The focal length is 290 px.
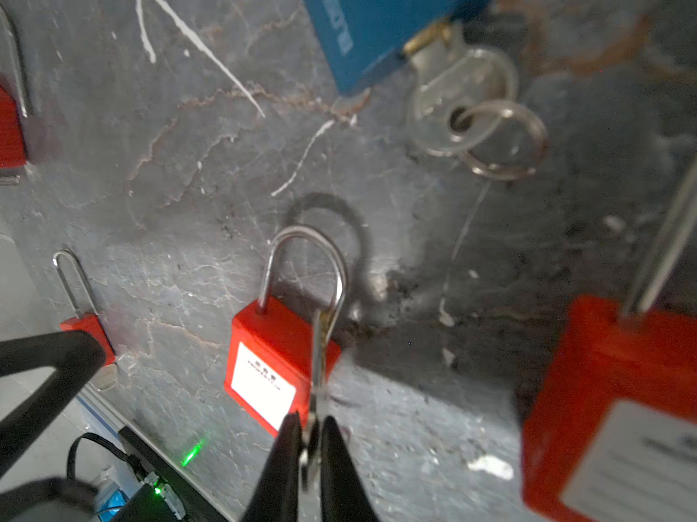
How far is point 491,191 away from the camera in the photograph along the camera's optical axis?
7.2 centimetres

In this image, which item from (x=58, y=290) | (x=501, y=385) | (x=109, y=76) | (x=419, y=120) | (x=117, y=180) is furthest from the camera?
(x=58, y=290)

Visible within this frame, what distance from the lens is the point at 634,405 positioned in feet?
0.188

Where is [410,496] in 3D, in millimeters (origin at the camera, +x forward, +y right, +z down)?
(124, 24, 90)

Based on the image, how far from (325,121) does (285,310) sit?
0.066m

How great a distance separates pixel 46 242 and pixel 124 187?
0.185 meters

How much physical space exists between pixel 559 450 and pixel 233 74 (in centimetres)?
12.4

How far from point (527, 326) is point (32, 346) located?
148mm

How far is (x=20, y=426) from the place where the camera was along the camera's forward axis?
0.301ft

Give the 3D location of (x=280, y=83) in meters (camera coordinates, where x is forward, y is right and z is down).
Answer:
(0.084, -0.020, -0.049)

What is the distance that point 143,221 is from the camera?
0.144 metres

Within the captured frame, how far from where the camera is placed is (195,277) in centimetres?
14.0

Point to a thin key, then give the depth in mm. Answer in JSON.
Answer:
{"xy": [319, 353], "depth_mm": 95}

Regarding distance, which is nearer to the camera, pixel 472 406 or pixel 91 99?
pixel 472 406

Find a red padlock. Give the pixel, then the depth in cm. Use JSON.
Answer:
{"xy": [271, 362], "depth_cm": 10.1}

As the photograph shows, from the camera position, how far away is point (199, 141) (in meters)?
0.106

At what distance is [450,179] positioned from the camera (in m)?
0.075

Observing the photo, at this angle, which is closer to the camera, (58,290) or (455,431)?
(455,431)

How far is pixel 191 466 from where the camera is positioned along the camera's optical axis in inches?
9.97
